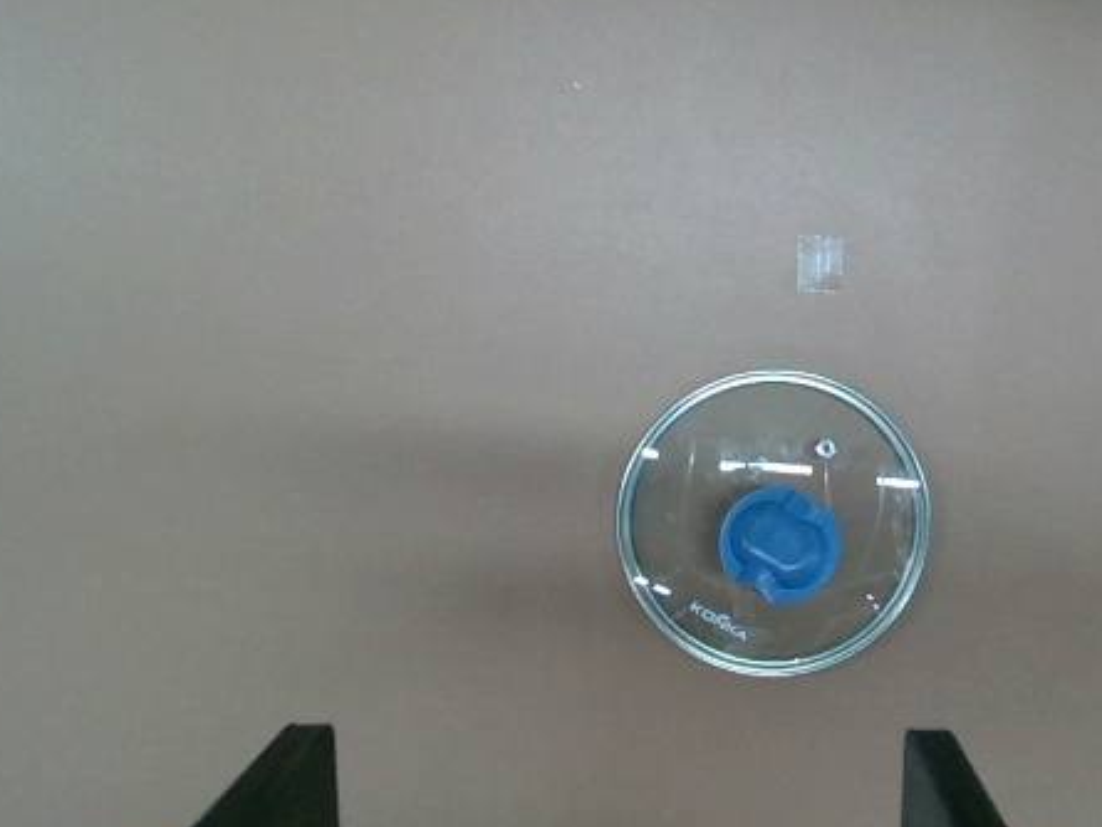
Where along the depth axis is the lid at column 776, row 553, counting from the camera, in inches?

18.8 in

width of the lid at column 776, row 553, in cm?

17.2 cm

